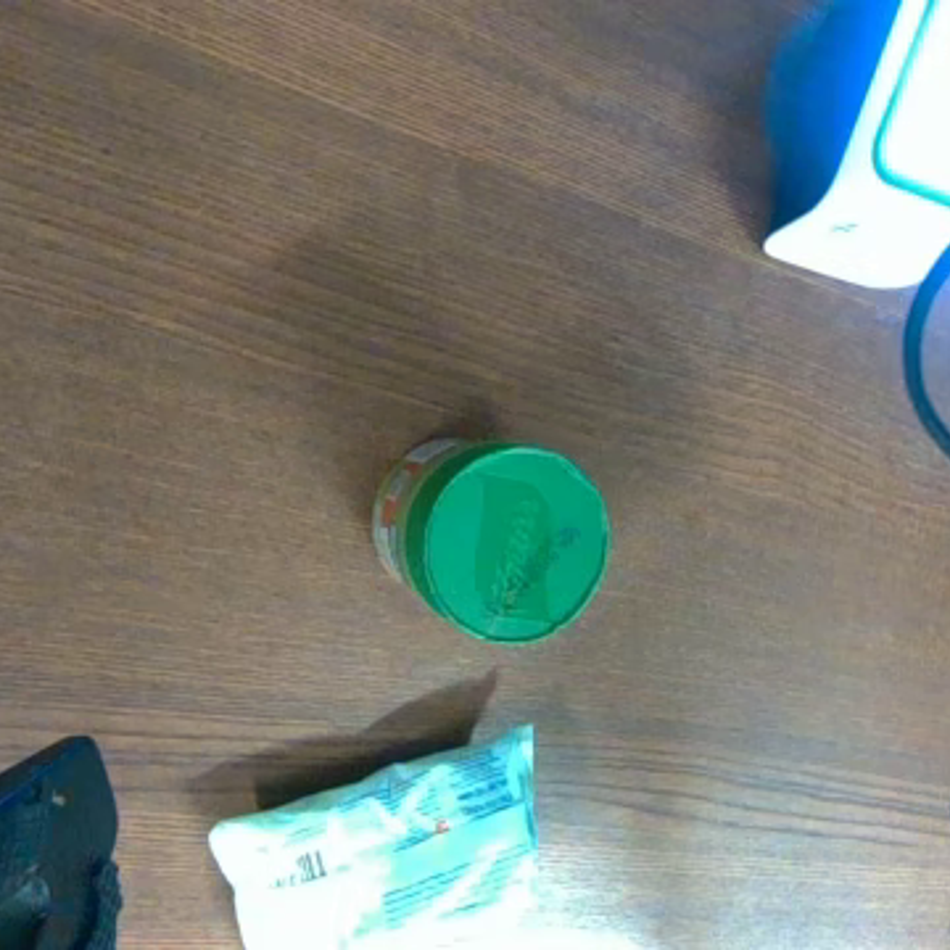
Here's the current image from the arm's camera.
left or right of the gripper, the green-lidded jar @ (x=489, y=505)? Left
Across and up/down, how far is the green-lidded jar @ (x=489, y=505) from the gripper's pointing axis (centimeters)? 2 cm left and 6 cm down
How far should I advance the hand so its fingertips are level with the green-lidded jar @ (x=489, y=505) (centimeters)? 17 cm
